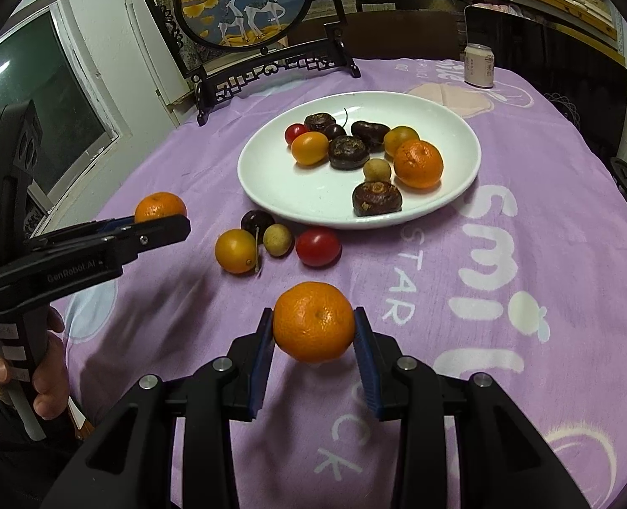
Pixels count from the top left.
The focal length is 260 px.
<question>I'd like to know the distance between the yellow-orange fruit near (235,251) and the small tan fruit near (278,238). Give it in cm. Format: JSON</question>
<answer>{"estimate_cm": 3.5}</answer>
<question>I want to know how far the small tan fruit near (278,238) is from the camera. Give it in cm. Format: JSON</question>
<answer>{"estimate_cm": 20.2}</answer>
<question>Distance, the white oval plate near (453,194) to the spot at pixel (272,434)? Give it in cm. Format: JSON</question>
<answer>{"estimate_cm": 20.4}</answer>
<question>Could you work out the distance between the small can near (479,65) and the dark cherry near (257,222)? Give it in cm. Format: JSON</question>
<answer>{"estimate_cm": 50.4}</answer>
